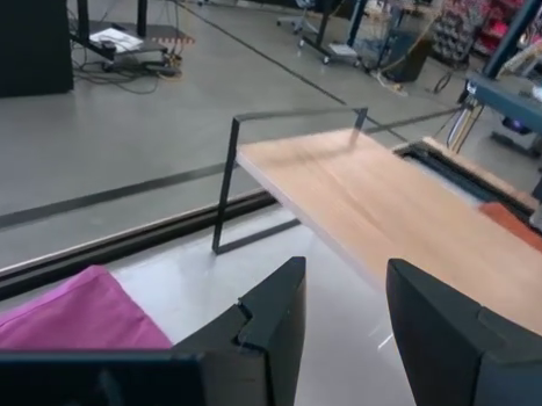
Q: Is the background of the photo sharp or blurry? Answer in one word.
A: Blurry
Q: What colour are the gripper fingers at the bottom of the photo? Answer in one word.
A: Black
Q: Say whether the surface at (116, 138) sits closer to the lens than the surface at (525, 139) does.
A: Yes.
Q: The pink cloth located at (56, 320) and the surface at (40, 154): which one is nearer to the camera?
A: pink cloth located at (56, 320)
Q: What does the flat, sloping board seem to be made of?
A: Light-coloured wood
Q: The surface at (388, 176) is how far from the camera, in m? Number only.
A: 0.41
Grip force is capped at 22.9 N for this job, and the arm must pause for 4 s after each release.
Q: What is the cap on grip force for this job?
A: 22.9 N
